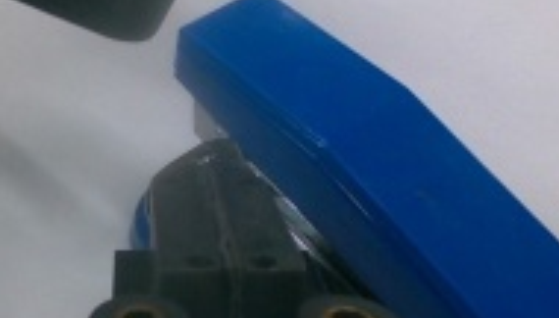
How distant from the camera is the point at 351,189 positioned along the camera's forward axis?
0.110 m

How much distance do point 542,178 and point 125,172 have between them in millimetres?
110

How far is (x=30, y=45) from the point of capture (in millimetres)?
210

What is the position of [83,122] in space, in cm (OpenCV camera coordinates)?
(-5.9, -1.1, 18.7)

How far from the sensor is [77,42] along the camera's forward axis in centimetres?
21.3

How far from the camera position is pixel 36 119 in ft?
0.616

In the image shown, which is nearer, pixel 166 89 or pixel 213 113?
pixel 213 113

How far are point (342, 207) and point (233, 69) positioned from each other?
0.033 metres

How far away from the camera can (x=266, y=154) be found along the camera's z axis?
0.388 ft

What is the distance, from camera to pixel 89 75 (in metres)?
0.202

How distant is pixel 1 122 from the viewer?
0.609 feet

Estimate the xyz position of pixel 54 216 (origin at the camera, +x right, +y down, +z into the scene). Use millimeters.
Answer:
(-60, 15, 163)

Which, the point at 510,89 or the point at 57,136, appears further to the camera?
the point at 510,89

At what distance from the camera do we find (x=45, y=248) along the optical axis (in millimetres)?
157

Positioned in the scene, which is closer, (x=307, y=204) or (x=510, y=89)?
(x=307, y=204)

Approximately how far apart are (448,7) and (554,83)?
4.5cm

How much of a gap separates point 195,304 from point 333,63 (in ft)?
0.219
